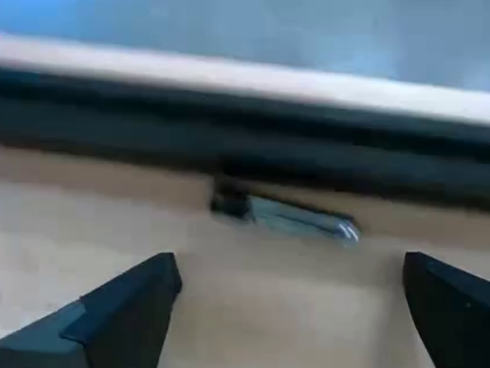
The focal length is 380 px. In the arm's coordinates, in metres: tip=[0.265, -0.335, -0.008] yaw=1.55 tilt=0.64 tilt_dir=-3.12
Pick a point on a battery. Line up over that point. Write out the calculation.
Battery: at (289, 217)
Spot straight below the gripper: (296, 270)
Gap right in the picture ~ -0.002 m
Gap up in the picture ~ 0.015 m
Picture right, in the arm's axes = (cos(yaw), sin(yaw)) = (cos(1.55), sin(1.55)) = (0.021, 1.000)
Picture up, in the arm's axes = (-sin(yaw), cos(yaw)) = (-1.000, 0.021)
Move = gap right * picture right + gap up * picture up = -0.002 * (0.021, 1.000) + 0.015 * (-1.000, 0.021) = (-0.015, -0.002) m
New position = tip + move = (0.265, -0.335) + (-0.015, -0.002) = (0.250, -0.337) m
Length of the move = sqrt((-0.015)**2 + (-0.002)**2) = 0.015 m
Lined up before moving (within 0.02 m)? 0.015 < 0.02, so yes
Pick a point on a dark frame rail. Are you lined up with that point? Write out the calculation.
Dark frame rail: at (239, 113)
Spot straight below the gripper: (296, 270)
Gap right in the picture ~ -0.017 m
Gap up in the picture ~ 0.041 m
Picture right, in the arm's axes = (cos(yaw), sin(yaw)) = (cos(1.55), sin(1.55)) = (0.021, 1.000)
Picture up, in the arm's axes = (-sin(yaw), cos(yaw)) = (-1.000, 0.021)
Move = gap right * picture right + gap up * picture up = -0.017 * (0.021, 1.000) + 0.041 * (-1.000, 0.021) = (-0.041, -0.016) m
New position = tip + move = (0.265, -0.335) + (-0.041, -0.016) = (0.224, -0.351) m
Length of the move = sqrt((-0.041)**2 + (-0.016)**2) = 0.044 m
Lined up (within 0.02 m)? 0.044 >= 0.02, so no
